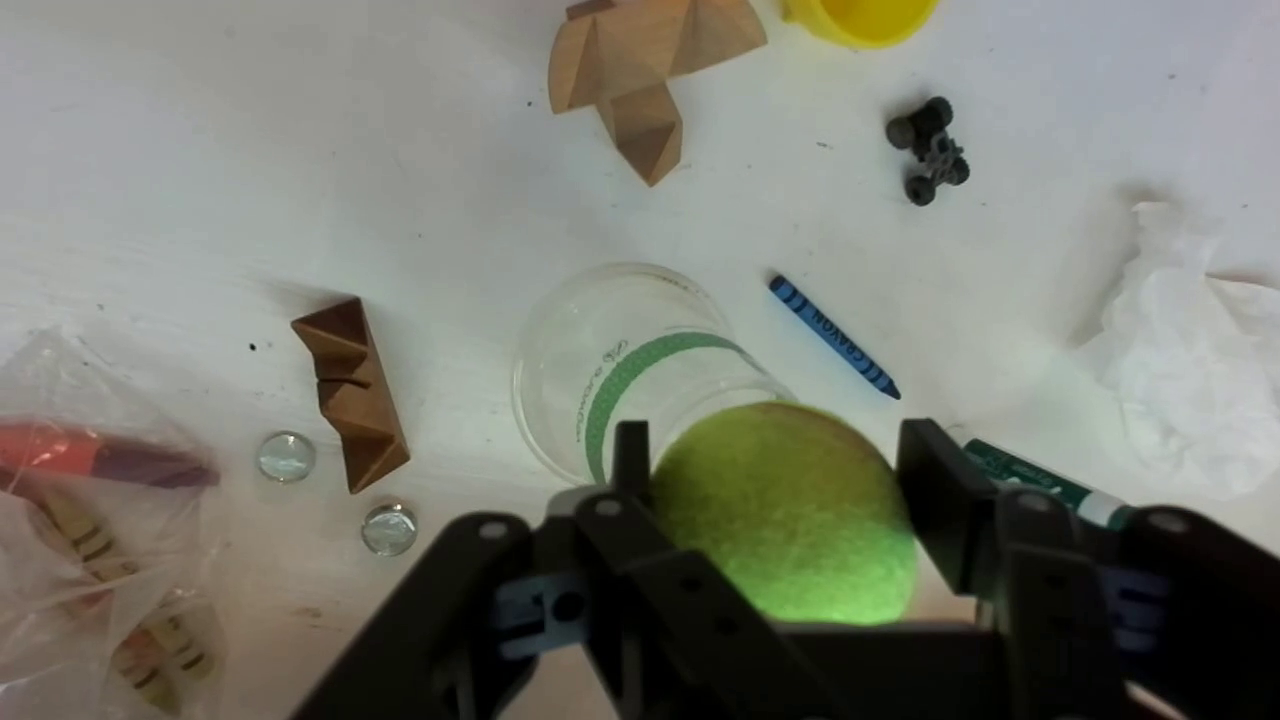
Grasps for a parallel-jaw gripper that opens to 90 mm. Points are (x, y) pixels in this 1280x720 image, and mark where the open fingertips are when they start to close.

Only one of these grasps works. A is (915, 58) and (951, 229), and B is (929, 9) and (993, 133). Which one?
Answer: A

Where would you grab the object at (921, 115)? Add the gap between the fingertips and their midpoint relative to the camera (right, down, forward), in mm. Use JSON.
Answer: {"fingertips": [[895, 86], [960, 204]], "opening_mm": 60, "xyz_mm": [119, -91, 307]}

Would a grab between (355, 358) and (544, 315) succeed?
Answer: No

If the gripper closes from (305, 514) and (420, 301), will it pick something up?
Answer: Yes

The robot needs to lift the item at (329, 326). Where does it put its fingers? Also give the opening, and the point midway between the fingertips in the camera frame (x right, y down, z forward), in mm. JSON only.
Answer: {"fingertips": [[291, 409], [420, 375]], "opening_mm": 44, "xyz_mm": [-102, 10, 261]}

